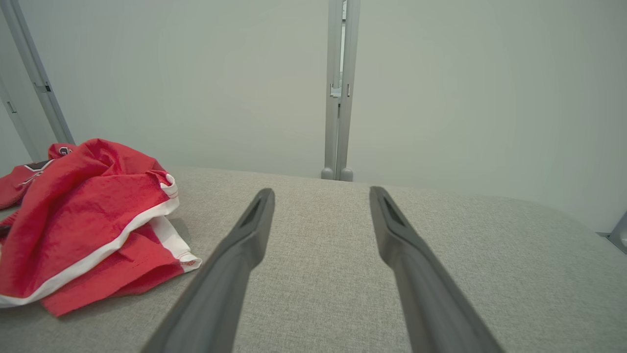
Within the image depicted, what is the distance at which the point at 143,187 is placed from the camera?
25.0 centimetres

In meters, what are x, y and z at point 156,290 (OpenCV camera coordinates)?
(-0.147, 0.108, 0.222)

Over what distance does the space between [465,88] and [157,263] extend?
71.7 cm

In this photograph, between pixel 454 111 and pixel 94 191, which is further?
pixel 454 111

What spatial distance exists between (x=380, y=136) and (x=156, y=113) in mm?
677

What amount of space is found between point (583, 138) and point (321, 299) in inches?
32.62

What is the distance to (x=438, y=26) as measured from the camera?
1.839ft

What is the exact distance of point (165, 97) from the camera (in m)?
0.708

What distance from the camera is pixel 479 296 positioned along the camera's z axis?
0.743 ft

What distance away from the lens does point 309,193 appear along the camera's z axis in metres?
0.387

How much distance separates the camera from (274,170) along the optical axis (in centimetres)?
75.9

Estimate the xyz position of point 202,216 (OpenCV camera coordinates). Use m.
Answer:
(-0.146, 0.055, 0.318)

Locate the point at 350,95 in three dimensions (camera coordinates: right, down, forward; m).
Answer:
(0.102, -0.215, 0.648)

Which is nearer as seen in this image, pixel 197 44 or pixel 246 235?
pixel 246 235

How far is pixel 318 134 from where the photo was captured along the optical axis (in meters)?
0.697

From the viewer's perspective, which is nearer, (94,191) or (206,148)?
(94,191)

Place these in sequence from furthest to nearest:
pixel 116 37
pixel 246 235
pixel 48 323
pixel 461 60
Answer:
pixel 116 37
pixel 461 60
pixel 48 323
pixel 246 235

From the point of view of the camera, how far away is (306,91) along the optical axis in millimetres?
656

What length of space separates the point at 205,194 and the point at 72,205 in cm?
16.6

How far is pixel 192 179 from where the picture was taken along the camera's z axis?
16.44 inches

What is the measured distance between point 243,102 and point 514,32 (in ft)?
2.282

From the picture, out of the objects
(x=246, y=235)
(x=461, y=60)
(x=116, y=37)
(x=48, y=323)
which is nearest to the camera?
(x=246, y=235)

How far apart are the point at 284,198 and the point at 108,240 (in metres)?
0.211
